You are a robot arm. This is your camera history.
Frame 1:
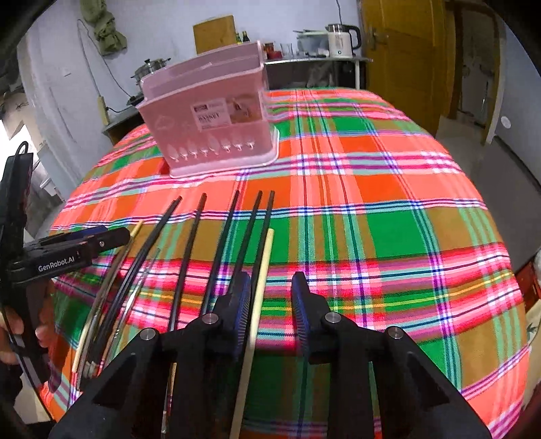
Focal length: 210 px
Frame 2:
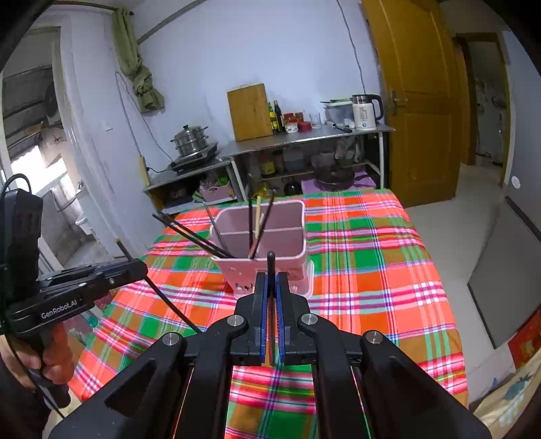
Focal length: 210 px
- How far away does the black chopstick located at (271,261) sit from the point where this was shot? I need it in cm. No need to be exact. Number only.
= 12
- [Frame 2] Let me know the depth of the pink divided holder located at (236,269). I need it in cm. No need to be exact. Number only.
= 32
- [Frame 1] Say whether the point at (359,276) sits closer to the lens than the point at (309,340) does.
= nope
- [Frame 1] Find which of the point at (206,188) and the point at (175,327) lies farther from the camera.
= point at (206,188)
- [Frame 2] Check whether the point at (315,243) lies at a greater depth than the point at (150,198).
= nope
